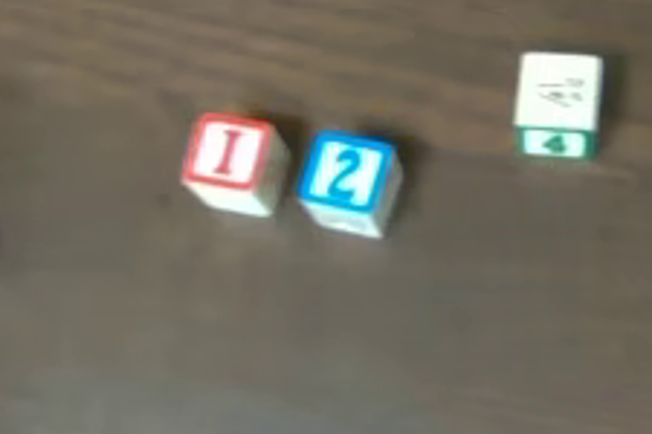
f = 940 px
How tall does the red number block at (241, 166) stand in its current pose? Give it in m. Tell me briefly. It's 0.031 m tall.
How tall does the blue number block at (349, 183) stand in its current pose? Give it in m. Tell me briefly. It stands 0.031 m high.
